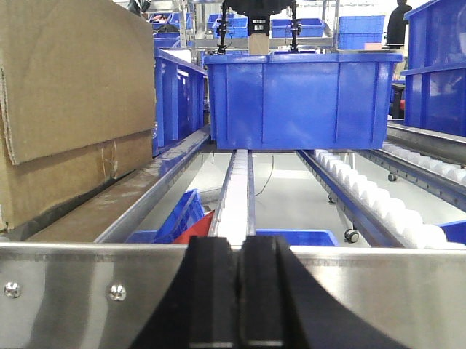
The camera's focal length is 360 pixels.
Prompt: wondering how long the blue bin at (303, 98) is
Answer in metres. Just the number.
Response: 0.330

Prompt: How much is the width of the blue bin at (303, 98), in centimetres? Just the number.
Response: 17.6

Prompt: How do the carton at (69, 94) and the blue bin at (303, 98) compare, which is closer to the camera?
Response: carton

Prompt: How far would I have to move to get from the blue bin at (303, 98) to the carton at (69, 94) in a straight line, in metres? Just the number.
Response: 0.449

